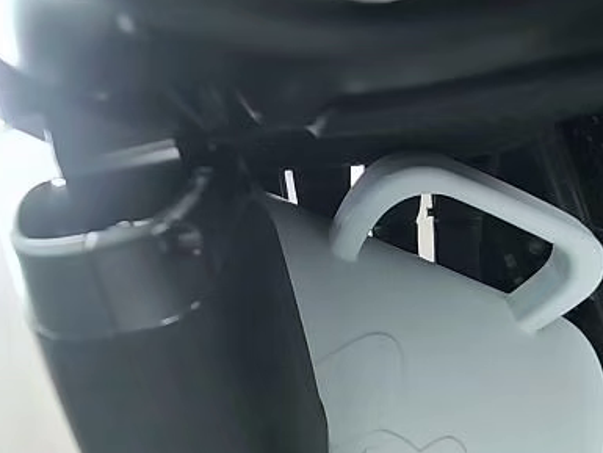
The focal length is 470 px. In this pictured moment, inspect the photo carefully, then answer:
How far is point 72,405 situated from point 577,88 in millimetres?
75

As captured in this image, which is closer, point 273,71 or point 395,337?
point 273,71

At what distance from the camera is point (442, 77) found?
66 mm

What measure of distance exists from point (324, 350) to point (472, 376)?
0.033m

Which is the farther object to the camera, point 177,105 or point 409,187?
point 409,187

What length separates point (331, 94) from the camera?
0.220 feet

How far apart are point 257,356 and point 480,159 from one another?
0.073m

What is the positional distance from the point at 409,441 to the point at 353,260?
4.0 cm

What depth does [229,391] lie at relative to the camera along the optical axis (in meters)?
0.062

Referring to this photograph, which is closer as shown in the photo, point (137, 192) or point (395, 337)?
point (137, 192)

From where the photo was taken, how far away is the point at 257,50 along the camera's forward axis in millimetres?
59

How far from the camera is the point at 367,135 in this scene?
7.8cm

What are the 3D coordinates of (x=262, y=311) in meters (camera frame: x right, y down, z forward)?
(-0.006, 0.012, 0.068)

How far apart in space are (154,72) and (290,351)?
1.70 inches

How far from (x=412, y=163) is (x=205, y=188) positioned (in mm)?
42

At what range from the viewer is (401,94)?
69 millimetres

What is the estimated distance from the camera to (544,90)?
0.201 feet

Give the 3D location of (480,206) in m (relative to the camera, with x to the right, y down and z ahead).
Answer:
(0.034, -0.004, 0.089)

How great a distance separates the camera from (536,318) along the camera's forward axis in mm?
97

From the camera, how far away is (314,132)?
7.2 centimetres

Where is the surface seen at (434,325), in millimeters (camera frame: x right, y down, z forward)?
(27, 20, 94)
